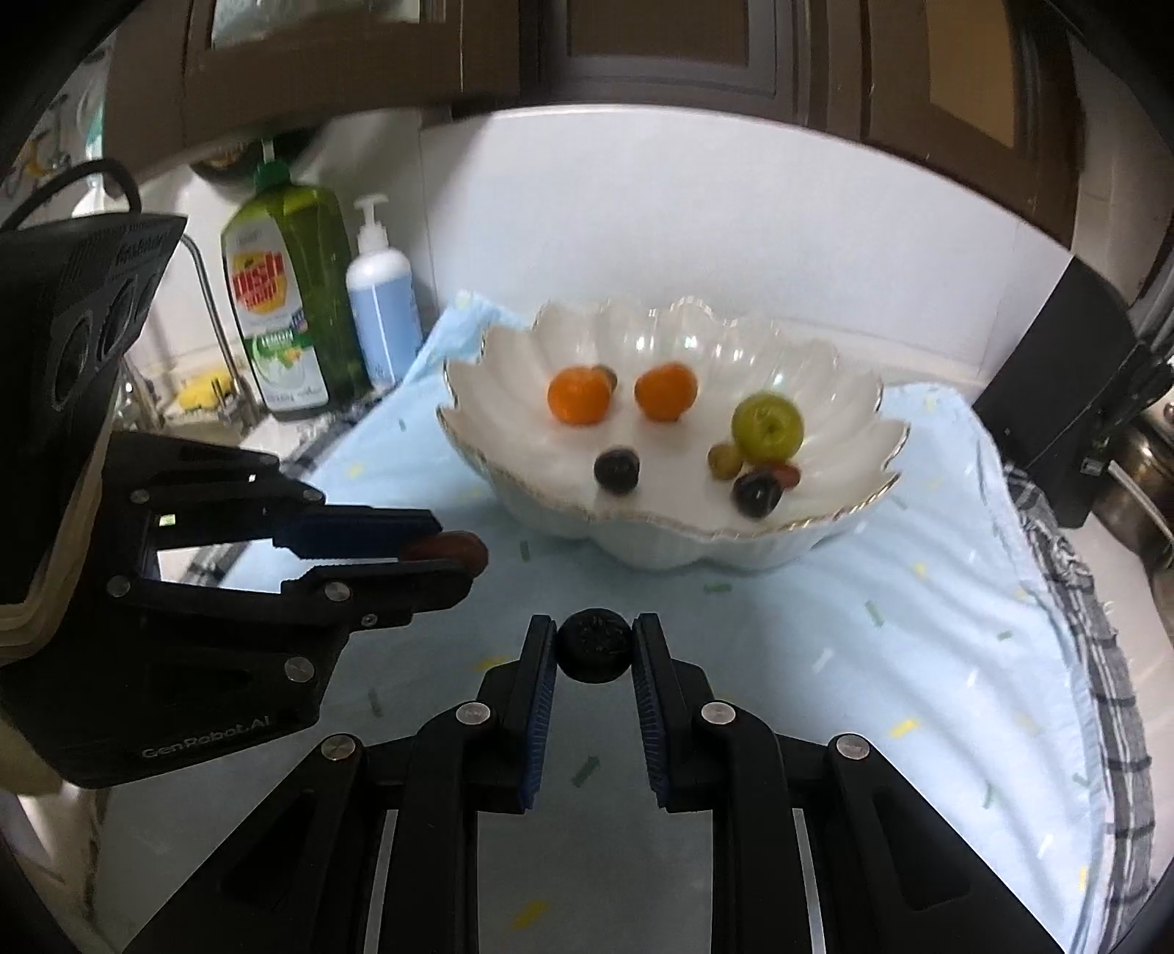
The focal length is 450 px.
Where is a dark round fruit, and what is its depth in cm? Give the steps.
Pixel: (617, 468)
Edge pixels: (616, 448), (616, 494)
Apparent size = 494 - 448 = 46 px
Actual size ≈ 2.7 cm
Depth = focal length × actual size / apparent size = 450 × 2.7 / 46 = 26.4 cm
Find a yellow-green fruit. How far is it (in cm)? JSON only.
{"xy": [768, 425], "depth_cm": 26.1}
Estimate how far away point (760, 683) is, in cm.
18.1
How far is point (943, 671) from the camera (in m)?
0.171
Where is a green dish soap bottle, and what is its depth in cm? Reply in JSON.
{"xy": [287, 249], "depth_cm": 25.6}
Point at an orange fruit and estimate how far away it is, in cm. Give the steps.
Pixel: (666, 392)
Edge pixels: (644, 412), (689, 369)
Apparent size = √((689 - 644)² + (412 - 369)²) = 62 px
Actual size ≈ 4.5 cm
Depth = focal length × actual size / apparent size = 450 × 4.5 / 62 = 32.7 cm
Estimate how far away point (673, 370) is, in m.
0.305
